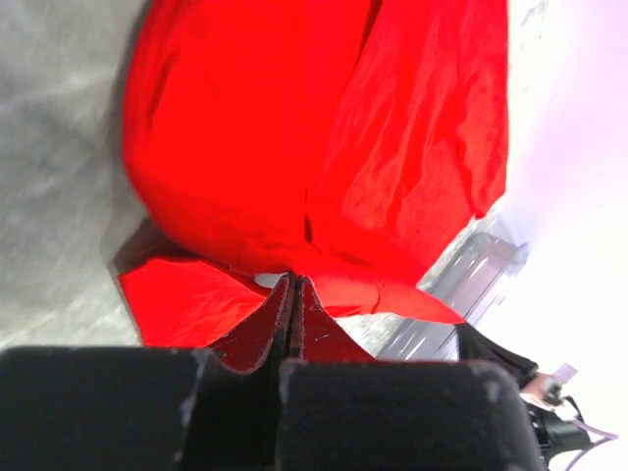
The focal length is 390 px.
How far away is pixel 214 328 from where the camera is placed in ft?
0.884

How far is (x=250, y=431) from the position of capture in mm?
59

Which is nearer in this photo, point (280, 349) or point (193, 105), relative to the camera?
point (280, 349)

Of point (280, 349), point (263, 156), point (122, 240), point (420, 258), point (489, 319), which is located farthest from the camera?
point (489, 319)

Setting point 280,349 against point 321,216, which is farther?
point 321,216

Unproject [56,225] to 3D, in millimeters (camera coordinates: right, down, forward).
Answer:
(-118, -6, 175)

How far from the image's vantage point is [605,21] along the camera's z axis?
0.389 meters

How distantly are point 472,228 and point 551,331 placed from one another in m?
0.446

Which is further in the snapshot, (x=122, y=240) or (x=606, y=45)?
(x=606, y=45)

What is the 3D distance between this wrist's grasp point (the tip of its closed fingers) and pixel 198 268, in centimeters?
10.3

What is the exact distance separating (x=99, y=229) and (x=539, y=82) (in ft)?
1.798

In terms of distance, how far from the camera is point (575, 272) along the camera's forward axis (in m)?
0.781

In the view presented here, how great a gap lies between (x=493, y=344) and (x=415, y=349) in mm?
211

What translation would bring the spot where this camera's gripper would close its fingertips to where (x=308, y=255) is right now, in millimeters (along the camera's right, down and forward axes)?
(3, -4, 157)

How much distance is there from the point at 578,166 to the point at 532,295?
53.7cm

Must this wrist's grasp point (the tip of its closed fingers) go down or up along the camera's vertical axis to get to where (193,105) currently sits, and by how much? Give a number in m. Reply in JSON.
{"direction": "up", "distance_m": 0.081}

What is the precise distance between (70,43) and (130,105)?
0.099 ft

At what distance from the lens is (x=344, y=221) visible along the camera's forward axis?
0.347 meters

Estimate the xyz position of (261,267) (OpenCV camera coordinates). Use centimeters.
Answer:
(-3.5, 2.0, 26.3)

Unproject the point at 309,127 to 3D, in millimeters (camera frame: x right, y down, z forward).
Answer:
(-2, -70, 243)

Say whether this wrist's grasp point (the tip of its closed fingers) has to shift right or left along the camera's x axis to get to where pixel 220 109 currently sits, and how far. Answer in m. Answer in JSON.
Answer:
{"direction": "left", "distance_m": 0.040}

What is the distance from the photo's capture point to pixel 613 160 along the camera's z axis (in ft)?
1.670

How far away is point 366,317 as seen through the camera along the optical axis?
1.926 ft

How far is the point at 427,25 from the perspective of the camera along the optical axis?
26.4 centimetres

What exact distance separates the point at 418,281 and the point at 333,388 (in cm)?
65.7

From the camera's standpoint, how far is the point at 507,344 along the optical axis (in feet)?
3.184

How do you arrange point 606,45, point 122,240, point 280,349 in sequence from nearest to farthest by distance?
1. point 280,349
2. point 122,240
3. point 606,45
